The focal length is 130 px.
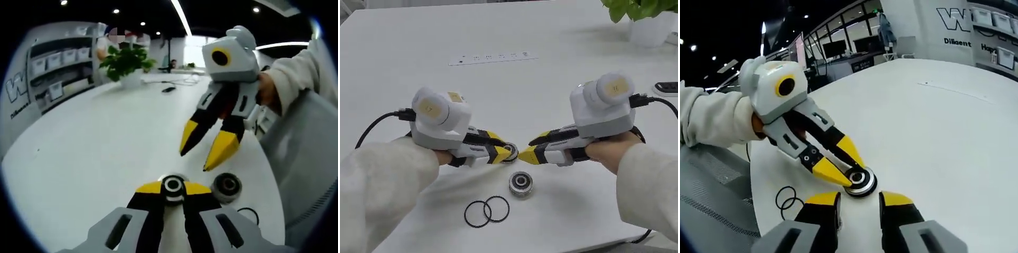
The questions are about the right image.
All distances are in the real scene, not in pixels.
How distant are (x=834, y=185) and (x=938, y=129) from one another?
20.3 cm

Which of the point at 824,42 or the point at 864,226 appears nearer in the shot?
the point at 864,226

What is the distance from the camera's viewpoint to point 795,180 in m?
0.199

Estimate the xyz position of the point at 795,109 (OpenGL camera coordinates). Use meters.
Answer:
(-0.075, 0.024, -0.173)

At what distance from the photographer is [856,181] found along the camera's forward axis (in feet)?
0.486

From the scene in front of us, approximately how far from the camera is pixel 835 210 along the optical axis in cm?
7.8

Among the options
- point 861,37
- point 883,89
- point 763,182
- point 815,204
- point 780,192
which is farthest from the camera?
point 861,37

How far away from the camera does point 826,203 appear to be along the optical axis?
0.276ft

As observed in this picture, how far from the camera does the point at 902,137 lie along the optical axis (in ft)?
0.707

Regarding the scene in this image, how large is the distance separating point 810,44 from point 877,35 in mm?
3219

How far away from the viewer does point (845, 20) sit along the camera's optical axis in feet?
10.587

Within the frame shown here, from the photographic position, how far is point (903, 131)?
8.97 inches

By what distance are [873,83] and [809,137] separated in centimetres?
33.7

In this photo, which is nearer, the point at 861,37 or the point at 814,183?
the point at 814,183

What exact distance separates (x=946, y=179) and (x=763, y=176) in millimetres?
325

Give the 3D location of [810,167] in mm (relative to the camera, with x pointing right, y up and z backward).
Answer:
(-43, -45, -137)

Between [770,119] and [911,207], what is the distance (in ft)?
0.568

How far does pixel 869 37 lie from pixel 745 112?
11.138 ft

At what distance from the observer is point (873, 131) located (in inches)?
9.97

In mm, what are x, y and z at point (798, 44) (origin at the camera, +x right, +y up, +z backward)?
(-311, 500, -653)

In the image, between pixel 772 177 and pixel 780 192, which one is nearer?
pixel 780 192

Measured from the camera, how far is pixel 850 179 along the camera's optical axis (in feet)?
0.500

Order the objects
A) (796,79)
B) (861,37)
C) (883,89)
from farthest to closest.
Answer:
(861,37)
(883,89)
(796,79)
